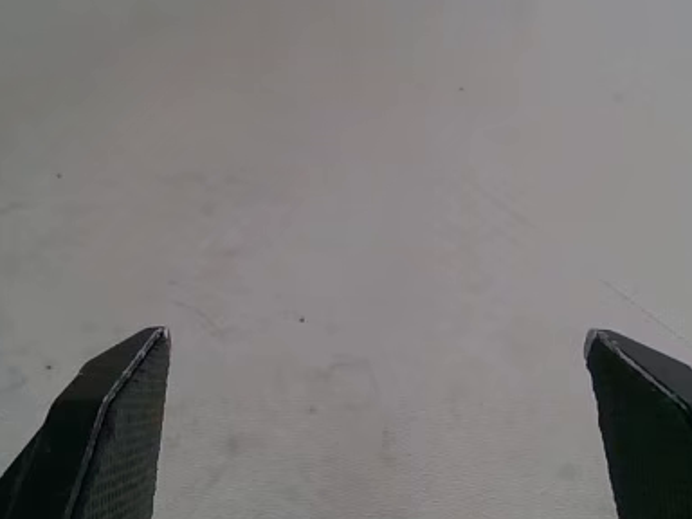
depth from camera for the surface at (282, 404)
0.191 m
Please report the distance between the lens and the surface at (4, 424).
0.182 m
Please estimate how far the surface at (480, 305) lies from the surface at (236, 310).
0.073 m
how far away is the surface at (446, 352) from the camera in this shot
0.207 m
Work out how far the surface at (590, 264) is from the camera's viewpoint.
0.233 m
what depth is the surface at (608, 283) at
0.228 m
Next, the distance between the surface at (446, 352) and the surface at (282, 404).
0.050 m
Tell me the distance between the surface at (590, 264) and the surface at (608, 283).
0.009 m
